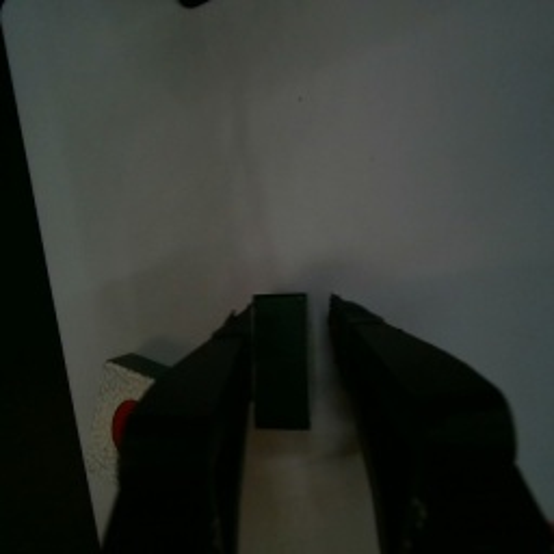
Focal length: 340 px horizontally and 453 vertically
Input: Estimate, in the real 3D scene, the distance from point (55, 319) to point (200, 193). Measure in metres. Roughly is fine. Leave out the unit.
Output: 0.09
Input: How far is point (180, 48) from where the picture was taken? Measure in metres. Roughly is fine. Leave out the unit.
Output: 0.17
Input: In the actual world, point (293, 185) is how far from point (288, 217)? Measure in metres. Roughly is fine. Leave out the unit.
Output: 0.01
